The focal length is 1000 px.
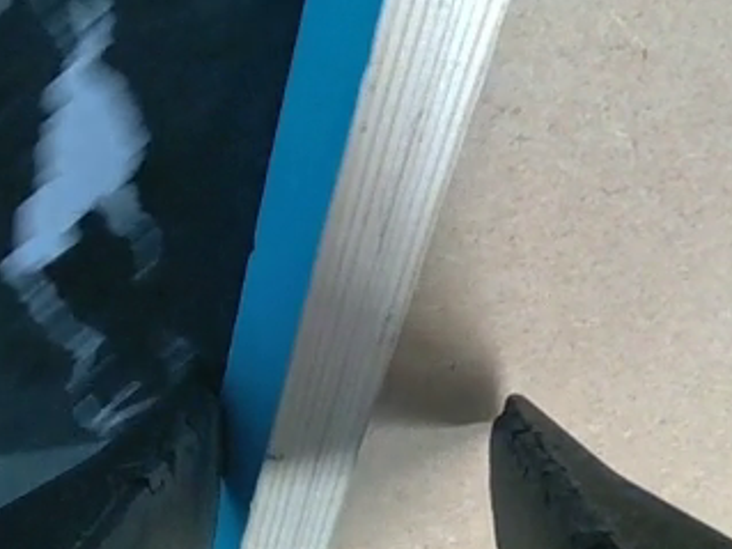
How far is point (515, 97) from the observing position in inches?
4.93

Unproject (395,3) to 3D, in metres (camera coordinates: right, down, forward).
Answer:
(0.003, -0.029, 0.107)

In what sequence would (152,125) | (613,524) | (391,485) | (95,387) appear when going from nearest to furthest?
(613,524) < (152,125) < (95,387) < (391,485)

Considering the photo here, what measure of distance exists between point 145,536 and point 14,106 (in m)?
0.049

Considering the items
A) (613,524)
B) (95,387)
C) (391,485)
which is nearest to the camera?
(613,524)

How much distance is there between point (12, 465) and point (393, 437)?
5.7 cm

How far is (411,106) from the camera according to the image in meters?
0.116

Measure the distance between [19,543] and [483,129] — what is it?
0.073m

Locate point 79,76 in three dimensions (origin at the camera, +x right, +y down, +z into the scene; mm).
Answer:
(-32, -22, 110)

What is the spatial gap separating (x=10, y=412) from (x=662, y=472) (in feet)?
0.395

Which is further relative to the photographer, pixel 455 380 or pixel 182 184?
pixel 455 380

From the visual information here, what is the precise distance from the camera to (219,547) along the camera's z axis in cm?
15.1

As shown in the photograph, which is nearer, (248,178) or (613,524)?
(613,524)

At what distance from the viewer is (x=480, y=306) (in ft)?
0.477

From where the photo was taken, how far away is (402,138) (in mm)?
118

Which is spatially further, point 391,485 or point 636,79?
point 391,485

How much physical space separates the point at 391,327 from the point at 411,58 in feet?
0.130

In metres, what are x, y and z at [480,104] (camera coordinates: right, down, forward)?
(0.014, -0.021, 0.124)

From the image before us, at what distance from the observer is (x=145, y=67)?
0.112m

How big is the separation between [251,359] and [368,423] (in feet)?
0.082

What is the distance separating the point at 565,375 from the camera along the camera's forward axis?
16.2cm

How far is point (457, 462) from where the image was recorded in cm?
16.7

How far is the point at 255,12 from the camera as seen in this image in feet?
0.370
